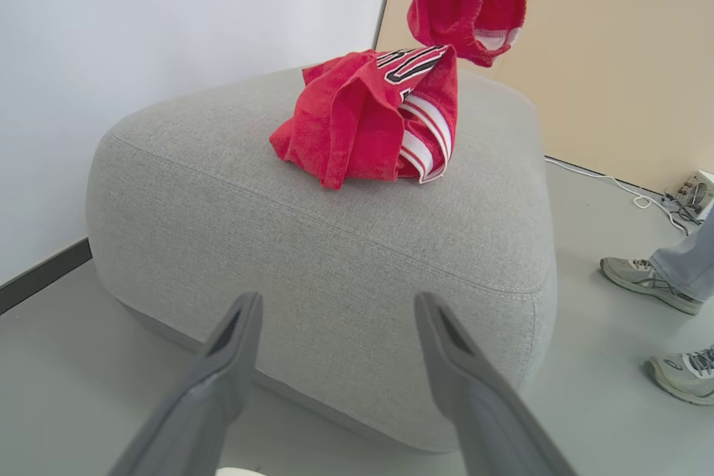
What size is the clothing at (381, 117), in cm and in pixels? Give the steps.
True span ≈ 16.2 cm
Opposite edges: (281, 124), (457, 112)
Span in pixels = √((457 − 281)² + (124 − 112)²) = 176 px
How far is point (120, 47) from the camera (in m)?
0.575
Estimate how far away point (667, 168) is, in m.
1.598
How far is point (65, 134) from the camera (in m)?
0.549
